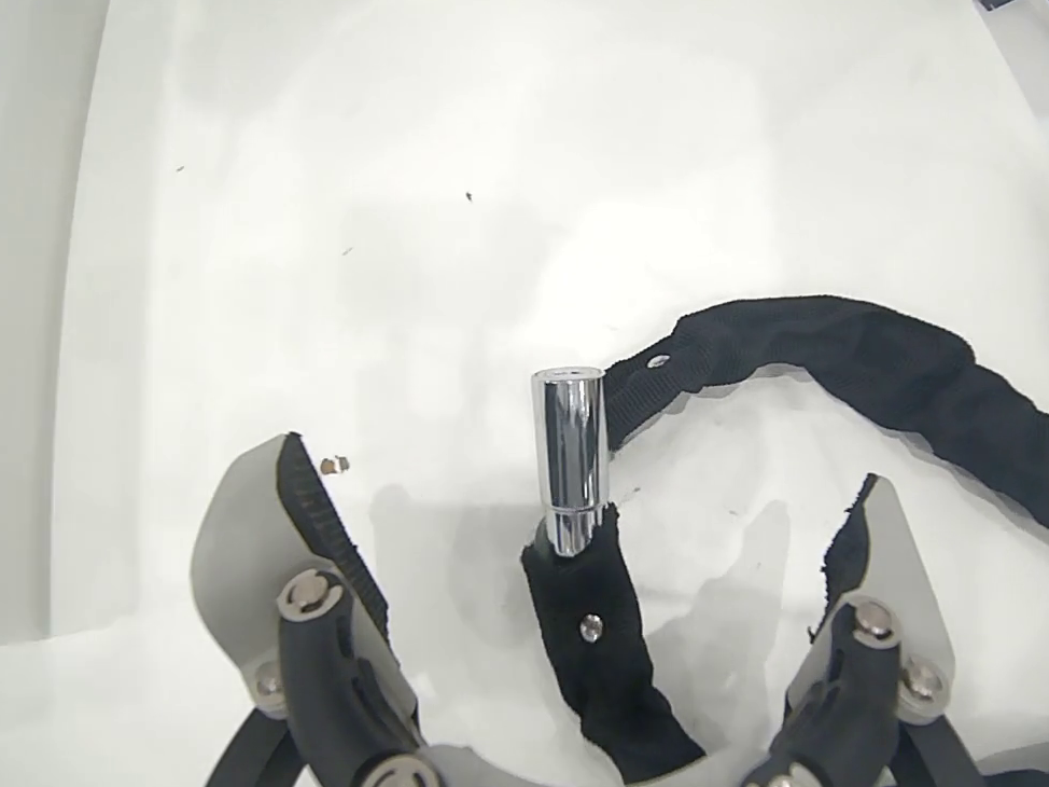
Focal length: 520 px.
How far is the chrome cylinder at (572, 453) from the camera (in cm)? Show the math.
Real size ≈ 4.7 cm
Endpoints: (567, 366), (578, 554)
Size in pixels = √((578 - 567)² + (554 - 366)²) = 188 px
Distance = focal length · real size / size in pixels = 520 · 4.7 / 188 = 13.0 cm
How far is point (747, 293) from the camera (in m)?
0.18
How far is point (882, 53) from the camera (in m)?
0.20
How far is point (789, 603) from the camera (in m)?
0.16
